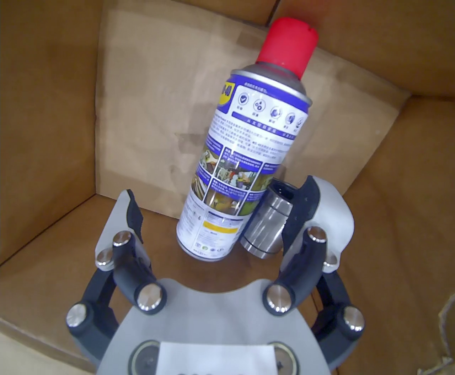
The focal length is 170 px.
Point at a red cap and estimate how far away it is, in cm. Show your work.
Location: (288, 47)
Opposite edges: (280, 65), (300, 20)
Size in pixels = sqrt((300 - 280)^2 + (65 - 20)^2) = 49 px
Actual size ≈ 2.9 cm
Depth = focal length * actual size / size in pixels = 170 * 2.9 / 49 = 10.1 cm
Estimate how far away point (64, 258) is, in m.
0.14
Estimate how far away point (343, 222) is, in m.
0.07
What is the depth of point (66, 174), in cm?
15.9
